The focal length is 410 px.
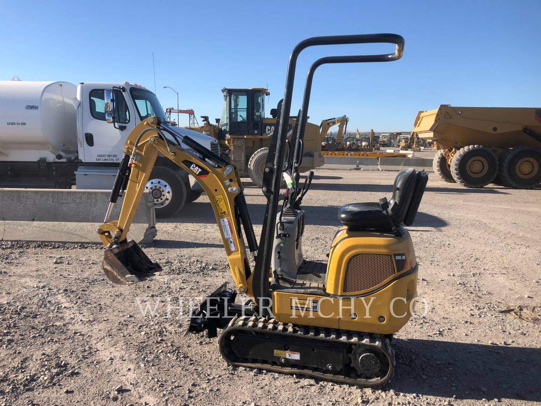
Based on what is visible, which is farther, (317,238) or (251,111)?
(251,111)

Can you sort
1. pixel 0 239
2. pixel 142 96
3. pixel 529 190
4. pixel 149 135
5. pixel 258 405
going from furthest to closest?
pixel 529 190 → pixel 142 96 → pixel 0 239 → pixel 149 135 → pixel 258 405

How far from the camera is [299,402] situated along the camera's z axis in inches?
123

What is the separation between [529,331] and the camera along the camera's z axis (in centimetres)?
426

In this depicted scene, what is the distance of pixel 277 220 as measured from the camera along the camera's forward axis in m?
3.83

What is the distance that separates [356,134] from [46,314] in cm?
4771

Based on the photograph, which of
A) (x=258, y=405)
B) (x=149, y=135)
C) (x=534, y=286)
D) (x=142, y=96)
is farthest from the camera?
(x=142, y=96)

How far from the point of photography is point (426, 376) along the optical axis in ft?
11.4

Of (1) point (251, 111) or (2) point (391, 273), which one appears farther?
(1) point (251, 111)

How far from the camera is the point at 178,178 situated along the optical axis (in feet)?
29.3

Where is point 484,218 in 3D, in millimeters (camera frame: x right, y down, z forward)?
(5027, 366, 9562)

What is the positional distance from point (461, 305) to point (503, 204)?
8.07 m

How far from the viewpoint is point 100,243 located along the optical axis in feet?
22.9

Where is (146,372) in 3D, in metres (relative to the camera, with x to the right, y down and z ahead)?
(-1.04, 1.42, 3.43)

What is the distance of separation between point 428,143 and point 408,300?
61.0 metres

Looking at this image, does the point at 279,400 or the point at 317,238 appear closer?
the point at 279,400

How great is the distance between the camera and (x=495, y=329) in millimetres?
4293

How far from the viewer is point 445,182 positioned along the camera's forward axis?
1705cm

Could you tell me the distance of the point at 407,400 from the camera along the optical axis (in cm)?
314

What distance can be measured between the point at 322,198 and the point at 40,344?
9626mm

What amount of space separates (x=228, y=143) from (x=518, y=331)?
11889mm

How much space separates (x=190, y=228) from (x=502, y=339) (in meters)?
5.80

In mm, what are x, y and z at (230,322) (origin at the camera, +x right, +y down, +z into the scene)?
(-349, 1051, 3594)
